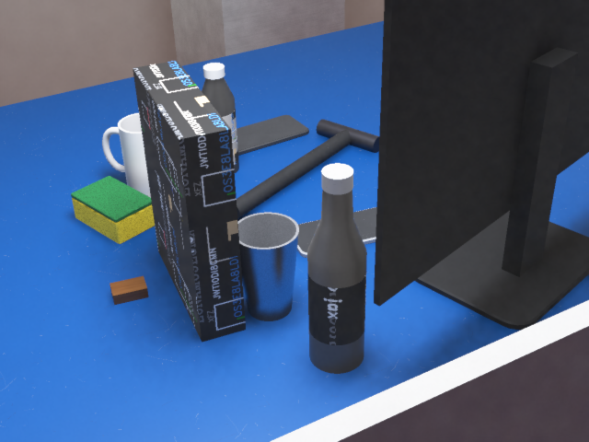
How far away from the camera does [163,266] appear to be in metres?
1.04

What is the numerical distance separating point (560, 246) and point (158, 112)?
1.767ft

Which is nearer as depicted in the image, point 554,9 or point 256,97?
point 554,9

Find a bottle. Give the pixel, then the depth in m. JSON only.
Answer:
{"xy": [337, 278], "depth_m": 0.801}

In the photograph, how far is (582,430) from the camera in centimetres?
63.1

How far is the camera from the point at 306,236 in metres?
1.08

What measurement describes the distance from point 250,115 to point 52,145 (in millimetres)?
334

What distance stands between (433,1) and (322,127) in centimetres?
63.5

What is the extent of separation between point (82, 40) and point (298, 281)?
282.0 centimetres

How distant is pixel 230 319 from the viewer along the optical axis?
916mm

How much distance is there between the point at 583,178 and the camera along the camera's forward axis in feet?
3.95

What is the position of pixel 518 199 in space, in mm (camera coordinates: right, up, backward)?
(259, 25, -941)

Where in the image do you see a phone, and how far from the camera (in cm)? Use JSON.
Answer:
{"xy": [269, 133], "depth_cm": 133.0}

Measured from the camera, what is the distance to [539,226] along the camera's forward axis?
0.98 m

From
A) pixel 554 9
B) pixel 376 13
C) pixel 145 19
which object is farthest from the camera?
pixel 376 13

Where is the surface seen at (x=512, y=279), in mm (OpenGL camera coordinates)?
(263, -71, -985)

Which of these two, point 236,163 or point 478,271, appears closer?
point 478,271

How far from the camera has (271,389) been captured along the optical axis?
853 millimetres

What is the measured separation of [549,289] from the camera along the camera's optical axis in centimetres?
96.6
